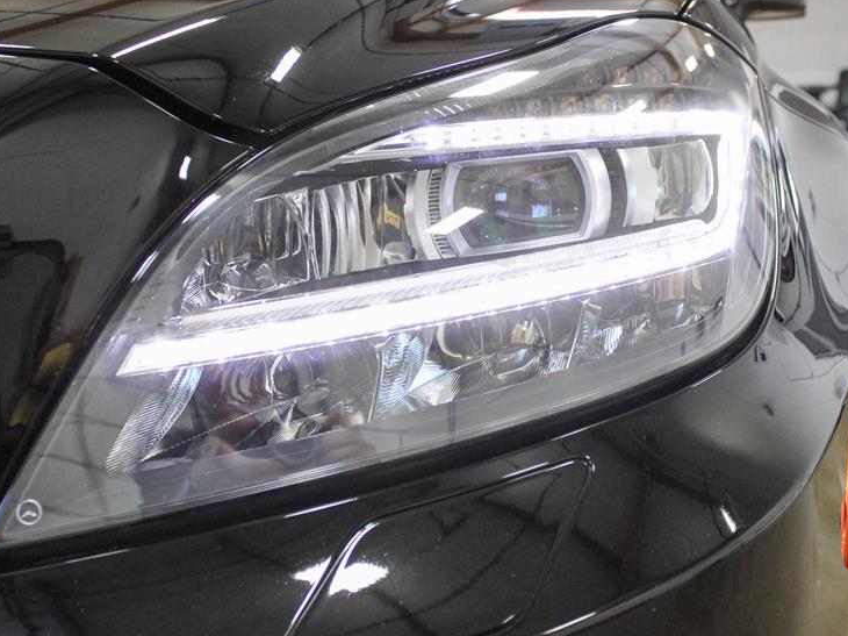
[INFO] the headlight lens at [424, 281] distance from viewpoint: 36.2 inches
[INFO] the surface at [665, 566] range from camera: 35.0 inches
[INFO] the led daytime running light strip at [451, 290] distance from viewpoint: 36.2 inches
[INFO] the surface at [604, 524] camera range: 34.8 inches
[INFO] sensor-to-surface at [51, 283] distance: 34.5 inches
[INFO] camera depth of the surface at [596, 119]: 37.7 inches
